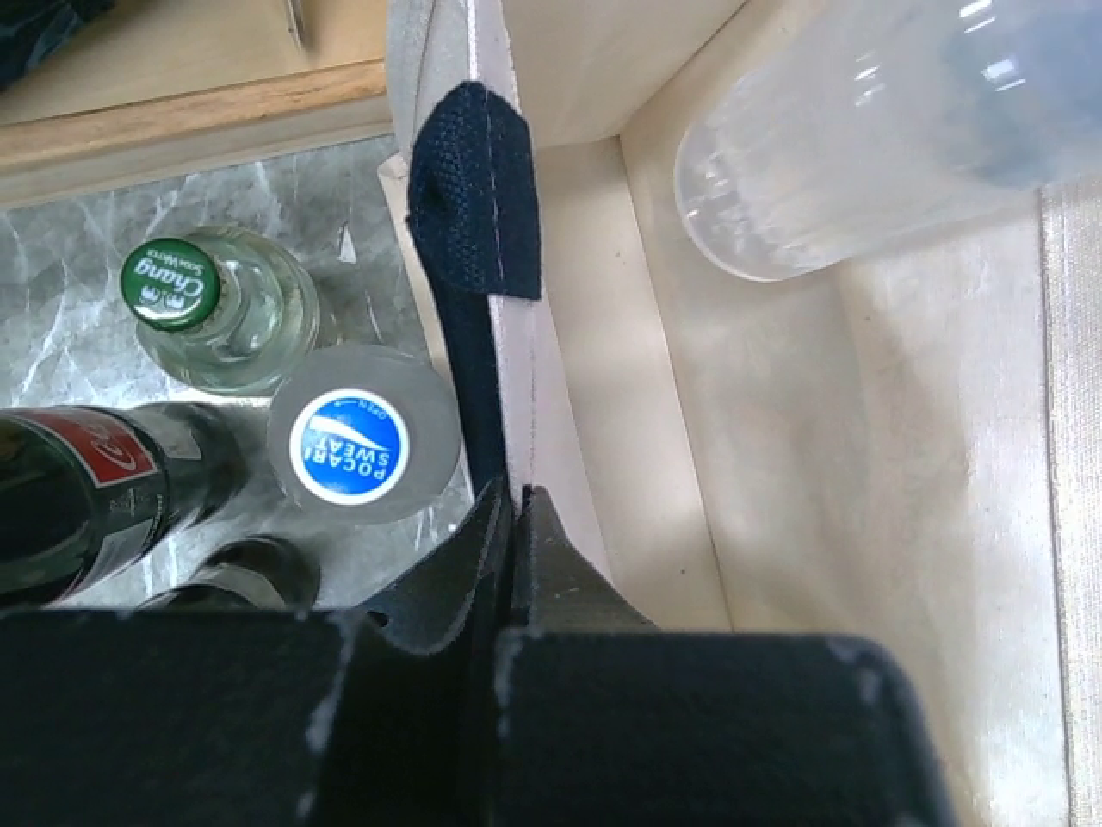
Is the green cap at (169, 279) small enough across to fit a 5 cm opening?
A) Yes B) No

A

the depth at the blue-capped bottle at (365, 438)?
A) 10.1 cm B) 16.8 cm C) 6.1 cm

B

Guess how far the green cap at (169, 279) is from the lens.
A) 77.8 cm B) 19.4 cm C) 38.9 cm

B

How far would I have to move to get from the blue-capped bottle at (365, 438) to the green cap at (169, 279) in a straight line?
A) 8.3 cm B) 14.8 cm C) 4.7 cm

A

